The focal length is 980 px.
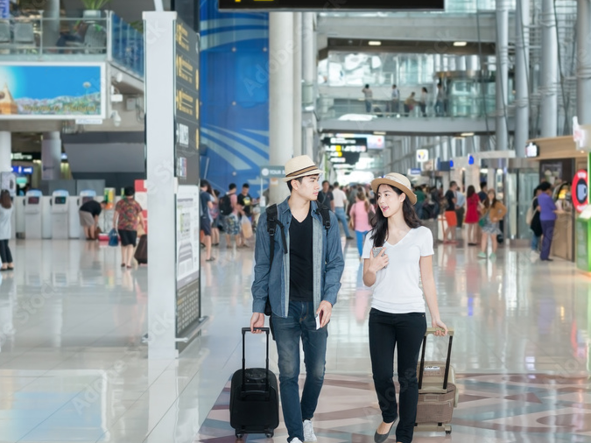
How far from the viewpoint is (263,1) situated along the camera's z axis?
873 cm

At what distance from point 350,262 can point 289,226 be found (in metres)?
14.4

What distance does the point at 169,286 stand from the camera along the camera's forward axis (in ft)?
27.6

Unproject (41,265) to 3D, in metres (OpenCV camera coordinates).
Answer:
(-4.71, 0.82, 18.48)

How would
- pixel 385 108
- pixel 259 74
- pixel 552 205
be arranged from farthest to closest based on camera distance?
pixel 385 108 > pixel 259 74 > pixel 552 205

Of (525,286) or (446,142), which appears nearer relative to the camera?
(525,286)

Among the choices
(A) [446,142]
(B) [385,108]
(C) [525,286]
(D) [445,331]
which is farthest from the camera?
(A) [446,142]

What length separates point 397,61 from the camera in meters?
55.0

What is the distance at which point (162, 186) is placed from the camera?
8.35m

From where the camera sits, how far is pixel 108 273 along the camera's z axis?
16792mm

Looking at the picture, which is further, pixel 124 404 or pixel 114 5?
pixel 114 5

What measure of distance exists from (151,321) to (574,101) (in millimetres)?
29738

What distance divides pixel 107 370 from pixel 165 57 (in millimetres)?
2614

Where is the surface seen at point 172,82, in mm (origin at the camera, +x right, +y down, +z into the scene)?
(-1021, -1158, 8248)

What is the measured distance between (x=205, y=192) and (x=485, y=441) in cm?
1625

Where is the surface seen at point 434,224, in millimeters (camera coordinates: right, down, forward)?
(4525, 100, 31719)

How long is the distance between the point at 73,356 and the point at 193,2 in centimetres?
356

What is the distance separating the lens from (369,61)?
185 ft

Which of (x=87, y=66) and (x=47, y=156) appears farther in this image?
(x=47, y=156)

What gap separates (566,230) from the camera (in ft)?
65.3

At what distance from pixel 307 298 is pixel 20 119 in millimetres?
21651

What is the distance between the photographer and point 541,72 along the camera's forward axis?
31.6m

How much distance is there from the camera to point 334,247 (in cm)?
514
